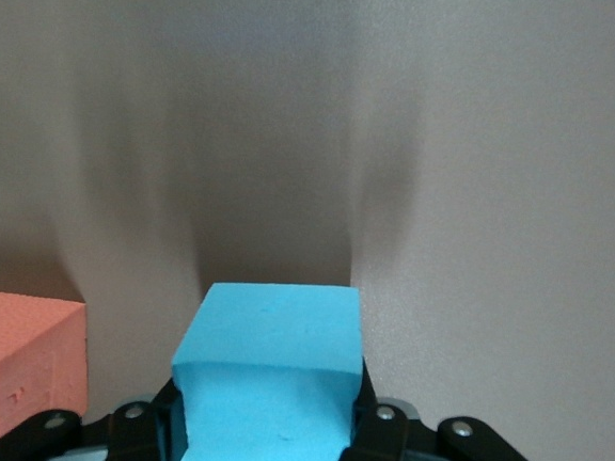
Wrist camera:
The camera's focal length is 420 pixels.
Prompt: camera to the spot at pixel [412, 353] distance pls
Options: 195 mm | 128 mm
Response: 195 mm

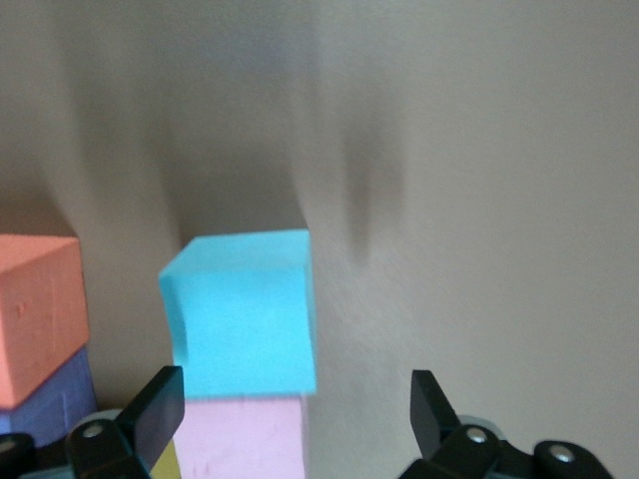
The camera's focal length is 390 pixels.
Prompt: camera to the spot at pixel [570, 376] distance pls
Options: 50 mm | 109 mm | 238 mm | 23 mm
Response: 238 mm

